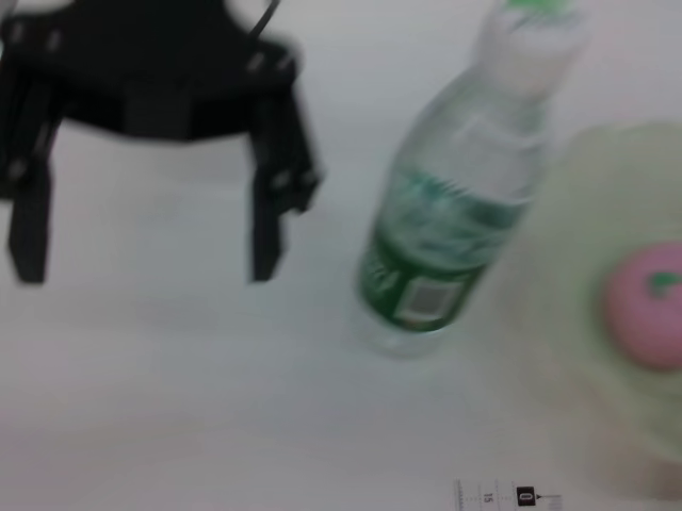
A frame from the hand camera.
How far away from the viewer does the bottle at pixel (448, 224) sit? [cm]
Answer: Roughly 25.2 cm.
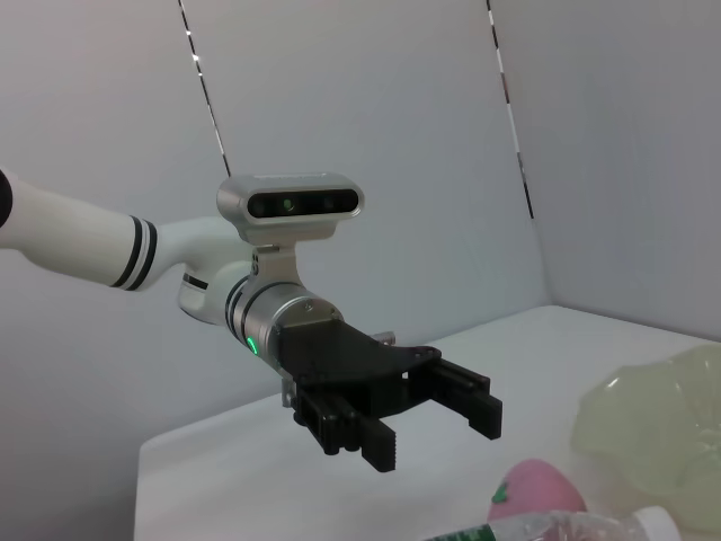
How far away from the viewer does point (233, 44) sit? [cm]
Answer: Roughly 83.9 cm.
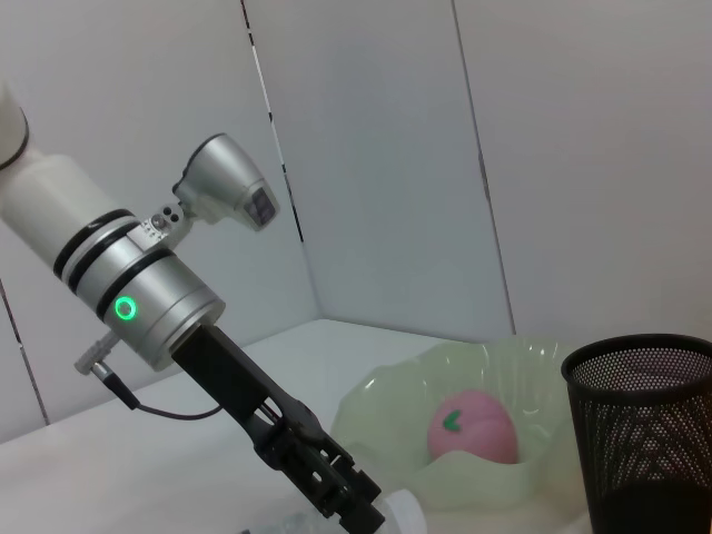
How far away from the viewer does the plate at pixel (378, 417) sit? [cm]
Answer: Roughly 54.2 cm.
